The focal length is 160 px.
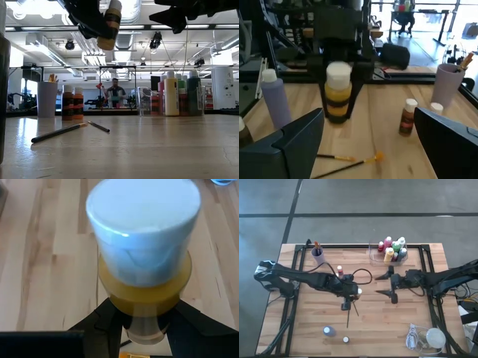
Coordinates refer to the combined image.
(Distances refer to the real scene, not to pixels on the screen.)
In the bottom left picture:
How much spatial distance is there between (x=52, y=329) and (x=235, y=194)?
18.16 inches

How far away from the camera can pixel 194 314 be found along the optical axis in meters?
0.069

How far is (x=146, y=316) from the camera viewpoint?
7.0 cm

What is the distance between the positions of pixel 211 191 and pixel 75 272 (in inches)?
13.66

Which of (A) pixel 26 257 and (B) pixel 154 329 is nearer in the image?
(B) pixel 154 329

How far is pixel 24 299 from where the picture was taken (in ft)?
0.923

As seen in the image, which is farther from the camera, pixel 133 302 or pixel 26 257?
pixel 26 257

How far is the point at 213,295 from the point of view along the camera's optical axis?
10.54 inches

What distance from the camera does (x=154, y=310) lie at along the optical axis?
6.6cm

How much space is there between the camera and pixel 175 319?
0.251 feet

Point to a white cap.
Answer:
(143,223)

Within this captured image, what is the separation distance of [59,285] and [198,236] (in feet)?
0.915

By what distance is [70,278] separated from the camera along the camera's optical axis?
0.957 feet

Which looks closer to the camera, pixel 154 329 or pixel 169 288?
pixel 169 288

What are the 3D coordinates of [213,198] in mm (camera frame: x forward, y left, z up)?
(346, -209, 155)

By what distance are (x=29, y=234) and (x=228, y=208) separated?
42.0 centimetres

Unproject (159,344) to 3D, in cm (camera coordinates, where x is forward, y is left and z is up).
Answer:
(24.4, -6.1, -11.8)

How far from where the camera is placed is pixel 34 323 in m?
0.265
